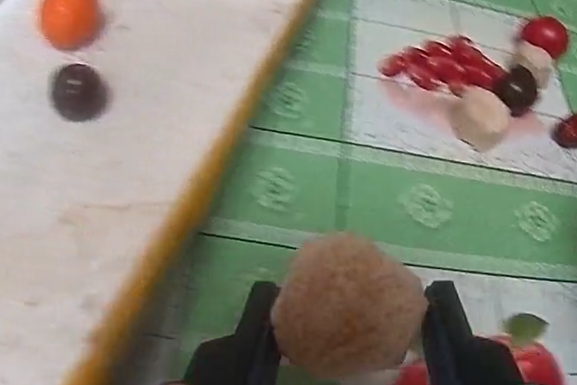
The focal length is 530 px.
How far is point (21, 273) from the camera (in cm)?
17.2
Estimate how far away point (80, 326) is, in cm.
16.6
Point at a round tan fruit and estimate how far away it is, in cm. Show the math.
Location: (346, 308)
Endpoints: (282, 283), (416, 337)
Size in the image = sqrt((416 - 282)^2 + (337 - 283)^2) = 144 px
Real size: about 2.8 cm
Distance from the camera = focal length * real size / size in the image = 530 * 2.8 / 144 = 10.3 cm
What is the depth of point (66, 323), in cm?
16.5
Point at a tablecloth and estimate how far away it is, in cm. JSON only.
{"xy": [444, 205], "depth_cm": 23.8}
